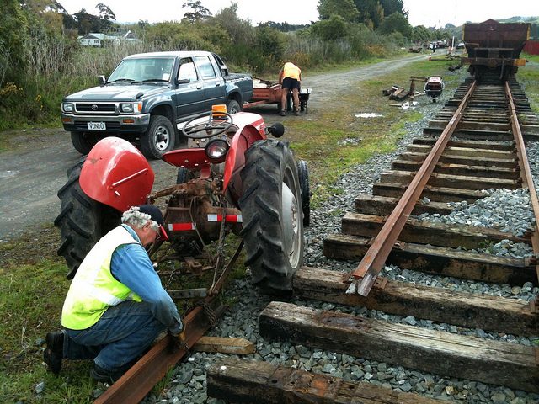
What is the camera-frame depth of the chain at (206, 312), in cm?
374.2
